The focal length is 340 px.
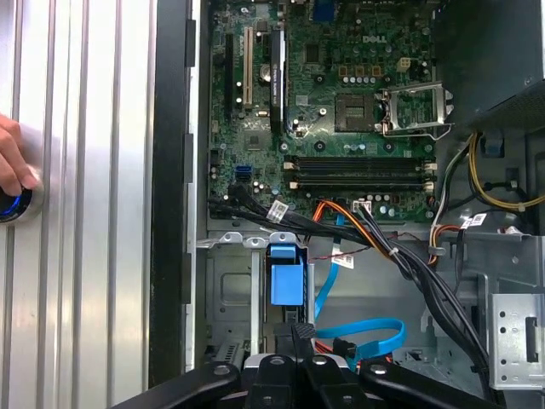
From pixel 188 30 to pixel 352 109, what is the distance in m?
0.21

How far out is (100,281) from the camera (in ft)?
1.25

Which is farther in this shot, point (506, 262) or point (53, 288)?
point (53, 288)

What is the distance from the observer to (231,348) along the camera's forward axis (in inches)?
13.83

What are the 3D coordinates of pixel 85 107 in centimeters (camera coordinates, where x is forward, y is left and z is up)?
(39.3, 21.7, 11.8)

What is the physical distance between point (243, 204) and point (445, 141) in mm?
240

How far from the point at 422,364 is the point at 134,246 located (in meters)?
0.34

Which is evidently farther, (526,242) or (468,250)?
(468,250)

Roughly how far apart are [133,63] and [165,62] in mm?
220

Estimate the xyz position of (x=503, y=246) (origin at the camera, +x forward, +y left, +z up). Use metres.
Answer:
(0.253, -0.176, -0.029)

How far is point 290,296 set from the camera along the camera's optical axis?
0.22 metres

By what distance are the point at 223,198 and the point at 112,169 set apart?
0.14 meters

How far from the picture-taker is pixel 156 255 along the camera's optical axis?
0.679 ft

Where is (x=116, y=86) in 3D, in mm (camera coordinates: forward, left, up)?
(394, 181, 143)

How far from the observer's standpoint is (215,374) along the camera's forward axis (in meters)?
0.11

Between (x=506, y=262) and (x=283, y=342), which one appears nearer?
(x=283, y=342)

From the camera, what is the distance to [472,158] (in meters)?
0.34

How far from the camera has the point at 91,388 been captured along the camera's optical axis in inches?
14.82

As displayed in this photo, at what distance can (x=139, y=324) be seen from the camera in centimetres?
37.9

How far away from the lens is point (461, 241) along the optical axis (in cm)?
29.6

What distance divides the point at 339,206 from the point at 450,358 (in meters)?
0.19

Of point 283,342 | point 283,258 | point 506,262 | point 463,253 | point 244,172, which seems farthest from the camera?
point 244,172

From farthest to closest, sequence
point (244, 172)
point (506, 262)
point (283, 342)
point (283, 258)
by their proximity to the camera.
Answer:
point (244, 172)
point (506, 262)
point (283, 258)
point (283, 342)
